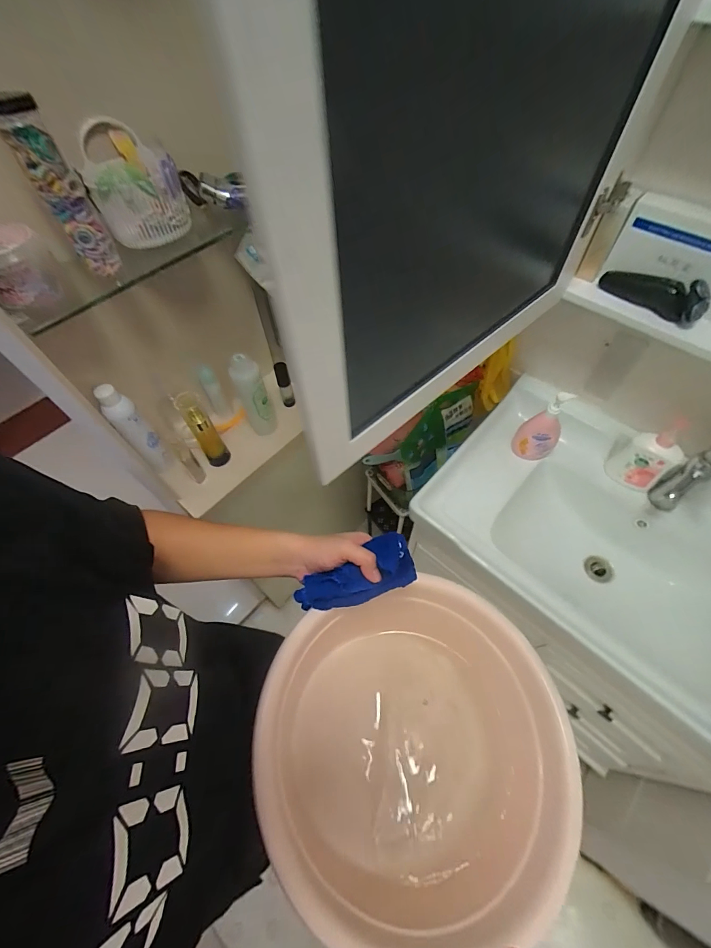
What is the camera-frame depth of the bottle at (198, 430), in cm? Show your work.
Edge pixels: (181, 393), (224, 465)
Real span parallel to the image plane ≈ 17.0 cm
Span in pixels = √((224 − 181)² + (465 − 393)²) = 84 px
Focal length ≈ 380 px
Depth = focal length × real span ÷ span in pixels = 380 × 17.0 ÷ 84 = 76.9 cm
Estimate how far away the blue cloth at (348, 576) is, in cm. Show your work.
Edge pixels: (295, 601), (410, 554)
Real span parallel to the image plane ≈ 14.9 cm
Span in pixels = √((410 − 295)² + (601 − 554)²) = 124 px
Depth = focal length × real span ÷ span in pixels = 380 × 14.9 ÷ 124 = 45.7 cm
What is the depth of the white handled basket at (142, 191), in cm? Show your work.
Edge pixels: (98, 116), (163, 246)
Real span parallel to the image plane ≈ 20.1 cm
Span in pixels = √((163 − 98)² + (246 − 116)²) = 145 px
Depth = focal length × real span ÷ span in pixels = 380 × 20.1 ÷ 145 = 52.7 cm
